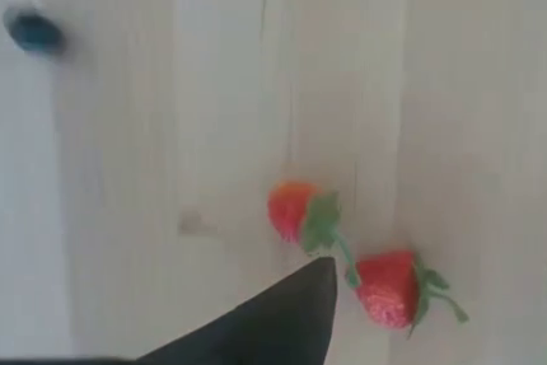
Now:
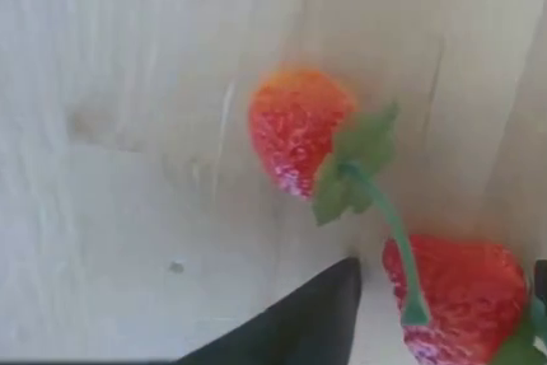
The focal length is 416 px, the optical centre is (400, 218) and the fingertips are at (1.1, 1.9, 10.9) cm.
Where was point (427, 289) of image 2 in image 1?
[369, 278]
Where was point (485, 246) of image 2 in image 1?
[400, 258]
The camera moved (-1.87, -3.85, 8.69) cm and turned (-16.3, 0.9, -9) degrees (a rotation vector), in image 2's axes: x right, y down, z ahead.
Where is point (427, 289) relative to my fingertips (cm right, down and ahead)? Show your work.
Same point in image 1: (369, 278)
Lens distortion: small
Without the rotation = (369, 278) rotated by (16.3, -0.9, 9) degrees = (363, 153)
Parallax in y = 153 - 289 = -136 px
Pixels from centre = 153 - 218 = -65 px
Depth = (focal length × move down - pixels from centre × move ahead) / parallax = (416 × (-3.85) - (-65) × 8.69) / (-136) = (-1601.6 - (-564.85)) / (-136) = -1036.75 / (-136) = 7.6 cm
Right of the camera = (x - centre x) × depth / focal length = (427 - 400) × 7.6 / 416 = 0.5 cm
Down from the camera = (y - centre y) × depth / focal length = (289 - 218) × 7.6 / 416 = 1.3 cm
Offset = (right, down, depth) - fingertips = (0.5, 1.3, 7.6) - (1.1, 1.9, 10.9) = (-0.6, -0.6, -3.3) cm
Between the fingers? maybe
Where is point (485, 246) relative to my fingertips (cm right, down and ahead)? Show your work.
Same point in image 1: (400, 258)
Lens distortion: small
Without the rotation = (400, 258) rotated by (16.3, -0.9, 9) degrees = (396, 138)
Parallax in y = 138 - 246 = -108 px
Pixels from centre = 138 - 218 = -80 px
Depth = (focal length × move down - pixels from centre × move ahead) / parallax = (416 × (-3.85) - (-80) × 8.69) / (-108) = (-1601.6 - (-695.2)) / (-108) = -906.4 / (-108) = 8.4 cm
Right of the camera = (x - centre x) × depth / focal length = (485 - 400) × 8.4 / 416 = 1.7 cm
Down from the camera = (y - centre y) × depth / focal length = (246 - 218) × 8.4 / 416 = 0.6 cm
Offset = (right, down, depth) - fingertips = (1.7, 0.6, 8.4) - (1.1, 1.9, 10.9) = (0.6, -1.3, -2.5) cm
Between the fingers? no
